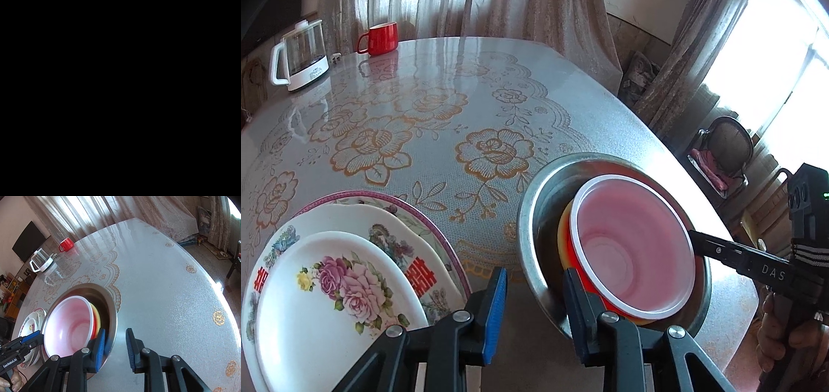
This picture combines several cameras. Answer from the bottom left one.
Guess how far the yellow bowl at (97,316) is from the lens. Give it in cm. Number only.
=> 12.7
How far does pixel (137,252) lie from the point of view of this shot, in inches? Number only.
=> 11.0
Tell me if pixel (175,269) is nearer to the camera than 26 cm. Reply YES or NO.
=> YES
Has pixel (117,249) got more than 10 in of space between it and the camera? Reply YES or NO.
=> YES
